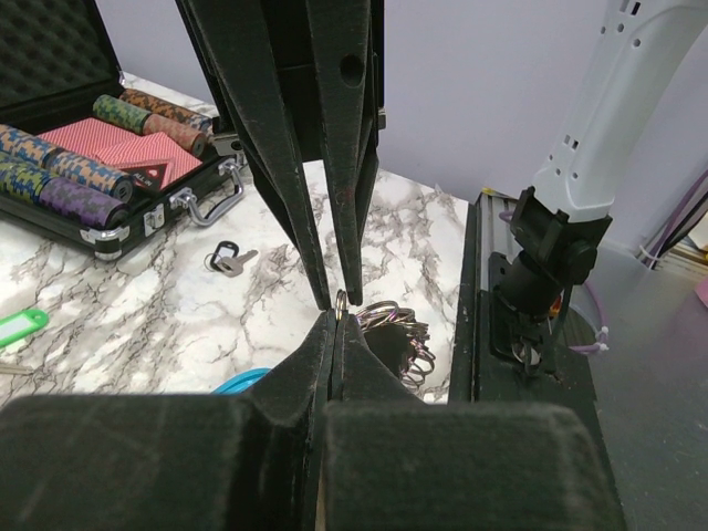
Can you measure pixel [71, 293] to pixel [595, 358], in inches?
20.8
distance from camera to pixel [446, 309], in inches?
19.0
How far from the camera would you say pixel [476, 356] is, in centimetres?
44.2
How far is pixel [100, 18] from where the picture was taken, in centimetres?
57.3
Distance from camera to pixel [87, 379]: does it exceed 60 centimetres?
no
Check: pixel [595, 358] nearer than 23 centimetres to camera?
no
